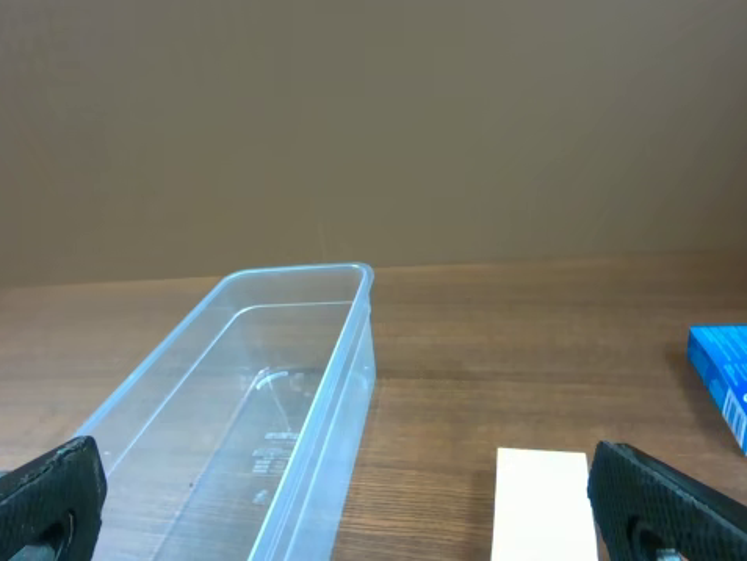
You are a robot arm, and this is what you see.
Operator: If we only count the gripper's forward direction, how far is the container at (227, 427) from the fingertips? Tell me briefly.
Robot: Estimated 0.247 meters.
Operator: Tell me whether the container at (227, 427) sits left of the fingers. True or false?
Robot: true
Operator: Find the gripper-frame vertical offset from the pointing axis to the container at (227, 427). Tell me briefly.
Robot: Move 0.207 meters down.
